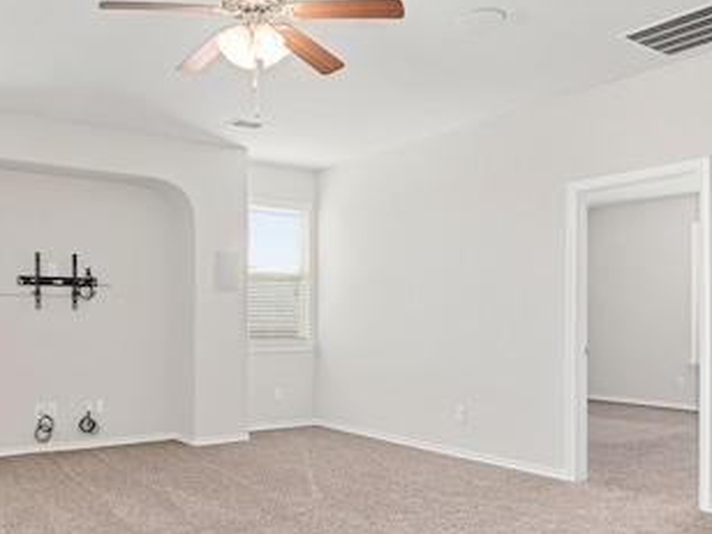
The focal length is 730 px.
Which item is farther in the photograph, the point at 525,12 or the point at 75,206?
the point at 75,206

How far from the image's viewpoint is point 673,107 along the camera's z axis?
15.5 ft

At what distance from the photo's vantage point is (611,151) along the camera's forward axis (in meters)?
5.07

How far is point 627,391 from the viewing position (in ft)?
31.0

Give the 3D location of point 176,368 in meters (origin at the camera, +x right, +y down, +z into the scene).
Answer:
(-1.66, 0.94, 6.57)

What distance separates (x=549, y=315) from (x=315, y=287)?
2933mm

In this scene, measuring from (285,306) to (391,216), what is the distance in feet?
5.20

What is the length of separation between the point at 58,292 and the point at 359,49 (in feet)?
11.1

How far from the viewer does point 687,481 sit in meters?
5.21

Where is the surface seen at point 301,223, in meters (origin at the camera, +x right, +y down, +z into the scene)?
(-0.60, -0.46, 7.74)

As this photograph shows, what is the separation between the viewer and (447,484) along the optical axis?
5.02 metres

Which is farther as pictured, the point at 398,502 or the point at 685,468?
the point at 685,468

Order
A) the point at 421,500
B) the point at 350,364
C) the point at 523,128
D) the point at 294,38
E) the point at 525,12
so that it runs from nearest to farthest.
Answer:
1. the point at 294,38
2. the point at 525,12
3. the point at 421,500
4. the point at 523,128
5. the point at 350,364

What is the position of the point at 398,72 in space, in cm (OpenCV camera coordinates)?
(25, -122, 474)

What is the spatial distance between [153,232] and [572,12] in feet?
13.5

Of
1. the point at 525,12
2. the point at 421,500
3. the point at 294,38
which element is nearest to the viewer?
the point at 294,38

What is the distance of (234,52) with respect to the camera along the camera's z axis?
3.28 metres

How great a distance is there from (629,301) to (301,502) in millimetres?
6419

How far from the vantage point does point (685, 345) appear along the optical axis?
892 cm

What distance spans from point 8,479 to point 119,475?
754 mm

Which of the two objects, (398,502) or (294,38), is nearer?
(294,38)

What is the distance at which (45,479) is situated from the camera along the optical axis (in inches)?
193

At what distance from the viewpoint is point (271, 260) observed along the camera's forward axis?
24.6 ft
